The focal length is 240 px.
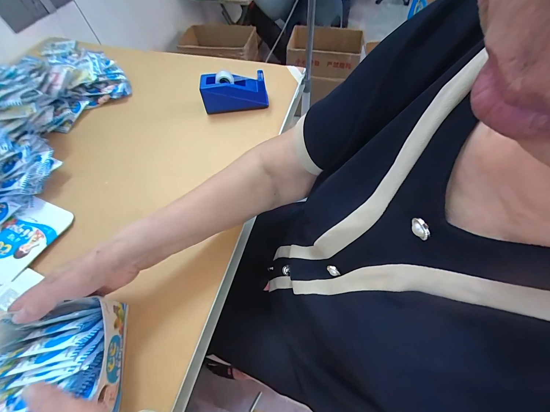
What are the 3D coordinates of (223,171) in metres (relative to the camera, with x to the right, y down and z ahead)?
(-0.074, -0.049, 0.346)

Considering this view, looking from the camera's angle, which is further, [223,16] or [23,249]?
[223,16]

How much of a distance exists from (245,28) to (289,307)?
1626 mm

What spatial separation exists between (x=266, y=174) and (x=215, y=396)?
34.13 inches

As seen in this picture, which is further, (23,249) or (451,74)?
(23,249)

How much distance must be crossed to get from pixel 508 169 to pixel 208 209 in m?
0.293

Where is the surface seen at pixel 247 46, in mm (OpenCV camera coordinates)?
(-147, -849, 1302)

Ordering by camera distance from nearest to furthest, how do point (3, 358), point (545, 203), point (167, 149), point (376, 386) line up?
1. point (545, 203)
2. point (376, 386)
3. point (3, 358)
4. point (167, 149)

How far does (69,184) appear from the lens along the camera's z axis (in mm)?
490

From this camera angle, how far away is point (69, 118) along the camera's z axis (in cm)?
58.7

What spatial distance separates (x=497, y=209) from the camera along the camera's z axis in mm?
149

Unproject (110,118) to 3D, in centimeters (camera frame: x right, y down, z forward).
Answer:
(-41.1, -21.9, 61.0)

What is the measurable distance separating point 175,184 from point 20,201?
276 mm

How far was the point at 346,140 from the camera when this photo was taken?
253mm

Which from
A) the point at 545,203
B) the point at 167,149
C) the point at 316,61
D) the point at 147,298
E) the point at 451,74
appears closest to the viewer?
the point at 545,203

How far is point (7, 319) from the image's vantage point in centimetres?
28.9

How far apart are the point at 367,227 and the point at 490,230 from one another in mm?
87

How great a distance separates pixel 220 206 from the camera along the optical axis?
33.4 cm

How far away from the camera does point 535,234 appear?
0.133 meters

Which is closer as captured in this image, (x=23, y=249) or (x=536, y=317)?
(x=536, y=317)

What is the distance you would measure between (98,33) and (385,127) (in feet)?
6.361

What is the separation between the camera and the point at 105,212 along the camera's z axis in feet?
1.529

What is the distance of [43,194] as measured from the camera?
1.577ft
